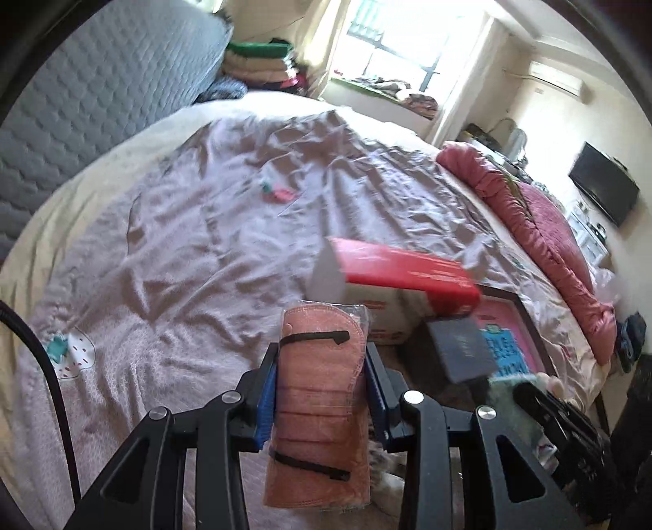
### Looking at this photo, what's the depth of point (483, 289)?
Point (483, 289) sits about 36.1 centimeters away.

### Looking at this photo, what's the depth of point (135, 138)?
Point (135, 138) sits about 40.9 centimeters away.

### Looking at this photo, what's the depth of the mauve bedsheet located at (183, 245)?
The mauve bedsheet located at (183, 245) sits about 25.4 centimeters away.

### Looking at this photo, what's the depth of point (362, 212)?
Point (362, 212) sits about 41.5 centimeters away.

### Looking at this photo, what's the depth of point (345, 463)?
Point (345, 463) sits about 7.7 centimeters away.

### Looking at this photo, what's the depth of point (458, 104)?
Point (458, 104) sits about 210.1 centimeters away.

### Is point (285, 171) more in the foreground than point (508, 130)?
Yes

